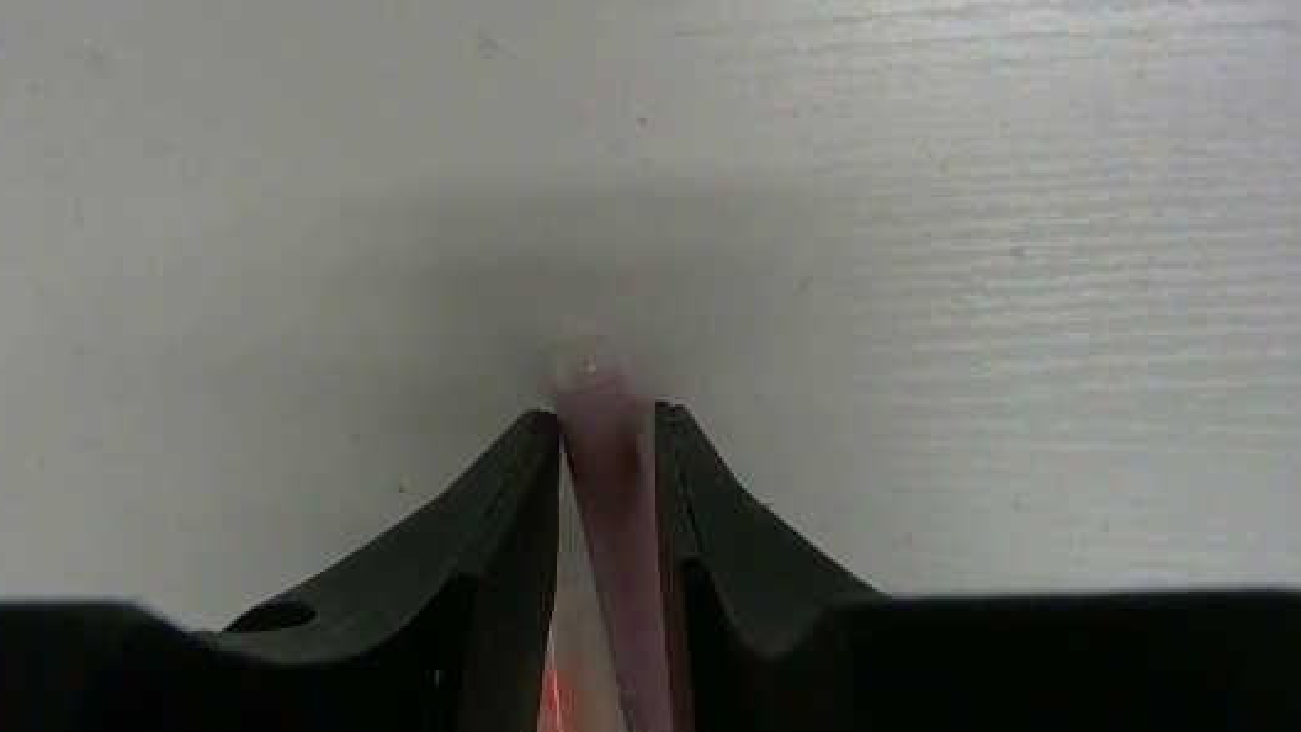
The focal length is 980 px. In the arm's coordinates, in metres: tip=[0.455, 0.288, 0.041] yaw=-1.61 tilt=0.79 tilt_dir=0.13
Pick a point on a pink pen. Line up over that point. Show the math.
Pink pen: at (614, 553)
Where the gripper would land: (614, 420)
Error right in the image ≈ -0.001 m
Error up in the image ≈ -0.022 m
Image right, in the arm's axes = (cos(yaw), sin(yaw)) = (cos(-1.61), sin(-1.61)) = (-0.039, -0.999)
Image up, in the arm's axes = (-sin(yaw), cos(yaw)) = (0.999, -0.039)
Move = error right · image right + error up · image up = -0.001 · (-0.039, -0.999) + (-0.022) · (0.999, -0.039) = (-0.022, 0.002) m
New position = tip + move = (0.455, 0.288) + (-0.022, 0.002) = (0.433, 0.290) m
Length of the move = √((-0.022)² + 0.002²) = 0.022 m
Already lined up (within 0.02 m)? 0.022 ≥ 0.02, so no
